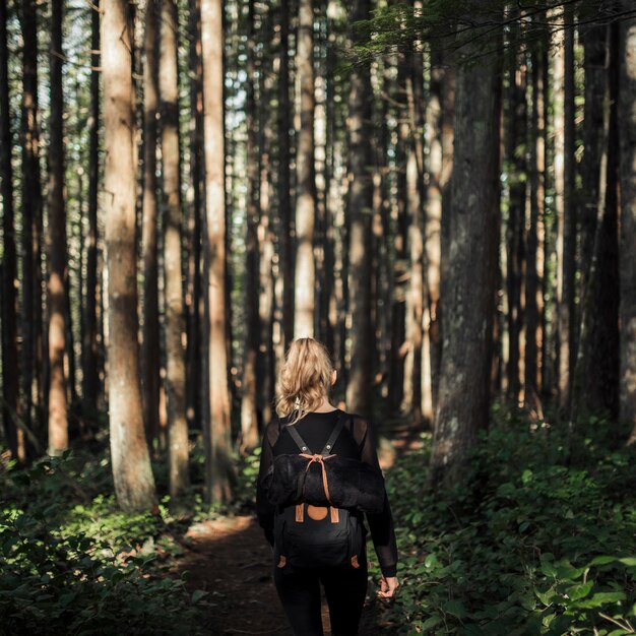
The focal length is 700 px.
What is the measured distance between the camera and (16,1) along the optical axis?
16.2 metres

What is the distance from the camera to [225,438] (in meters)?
11.7

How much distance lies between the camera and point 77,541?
5254 millimetres

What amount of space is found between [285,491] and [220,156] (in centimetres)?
933

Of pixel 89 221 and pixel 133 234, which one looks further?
pixel 89 221

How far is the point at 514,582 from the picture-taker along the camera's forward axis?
4.87 metres

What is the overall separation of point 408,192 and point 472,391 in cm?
1480

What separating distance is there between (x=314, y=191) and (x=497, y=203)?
230 inches

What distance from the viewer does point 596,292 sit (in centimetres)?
1087

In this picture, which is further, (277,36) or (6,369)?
(277,36)

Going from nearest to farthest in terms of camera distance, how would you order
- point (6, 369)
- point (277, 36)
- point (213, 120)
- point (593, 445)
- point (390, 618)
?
1. point (390, 618)
2. point (593, 445)
3. point (213, 120)
4. point (6, 369)
5. point (277, 36)

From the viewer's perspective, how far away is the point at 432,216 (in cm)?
1711

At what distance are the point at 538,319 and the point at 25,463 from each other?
44.0 feet

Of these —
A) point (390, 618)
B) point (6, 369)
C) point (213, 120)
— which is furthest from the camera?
point (6, 369)

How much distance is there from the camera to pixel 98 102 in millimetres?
18859

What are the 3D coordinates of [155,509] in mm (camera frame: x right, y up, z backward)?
(-2180, -2577, -9438)

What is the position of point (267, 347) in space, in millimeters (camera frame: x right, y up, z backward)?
(-1661, -990, -23172)

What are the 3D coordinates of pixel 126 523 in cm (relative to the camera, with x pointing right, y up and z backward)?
(-237, -254, -867)

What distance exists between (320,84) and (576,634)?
2414 cm

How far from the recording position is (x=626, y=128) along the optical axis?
913cm

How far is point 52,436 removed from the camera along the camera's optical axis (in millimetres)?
15320

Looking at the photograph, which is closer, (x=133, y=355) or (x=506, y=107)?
(x=133, y=355)

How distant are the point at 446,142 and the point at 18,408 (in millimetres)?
10843
